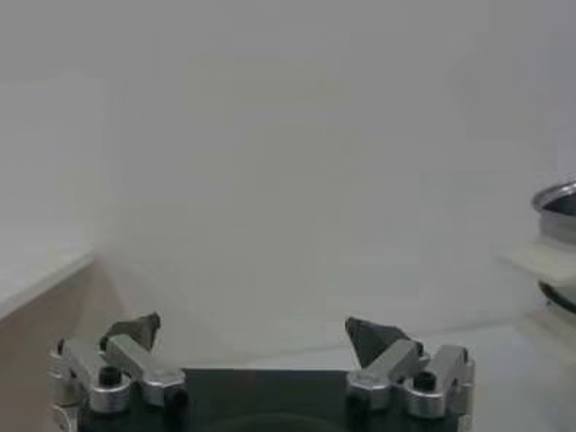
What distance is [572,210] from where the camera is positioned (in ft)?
1.57

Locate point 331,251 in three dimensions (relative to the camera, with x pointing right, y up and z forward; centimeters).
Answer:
(5.9, -5.0, 68.4)

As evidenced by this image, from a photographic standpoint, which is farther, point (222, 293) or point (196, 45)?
point (222, 293)

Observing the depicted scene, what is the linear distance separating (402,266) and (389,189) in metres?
0.11

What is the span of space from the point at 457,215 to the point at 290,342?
11.64 inches

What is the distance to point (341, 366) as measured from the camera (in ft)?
2.13

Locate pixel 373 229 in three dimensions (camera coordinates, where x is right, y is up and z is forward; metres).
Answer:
(0.116, -0.019, 0.678)

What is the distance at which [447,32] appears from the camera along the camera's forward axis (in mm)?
629

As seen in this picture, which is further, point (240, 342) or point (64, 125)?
point (240, 342)

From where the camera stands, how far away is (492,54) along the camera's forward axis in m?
0.63

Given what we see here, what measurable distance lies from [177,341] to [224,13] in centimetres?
47.6

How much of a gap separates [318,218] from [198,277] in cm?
19.5

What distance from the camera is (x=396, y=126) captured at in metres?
0.65

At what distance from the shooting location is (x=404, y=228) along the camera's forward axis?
678mm

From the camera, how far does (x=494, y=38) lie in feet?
2.07

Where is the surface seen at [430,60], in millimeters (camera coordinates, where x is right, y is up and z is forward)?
(182, 202, 636)

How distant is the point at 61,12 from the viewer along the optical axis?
619mm

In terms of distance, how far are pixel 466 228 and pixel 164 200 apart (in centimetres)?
41.9

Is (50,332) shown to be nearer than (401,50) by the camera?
No

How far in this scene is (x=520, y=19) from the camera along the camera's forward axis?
0.63 m

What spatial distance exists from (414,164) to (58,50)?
51.4 cm
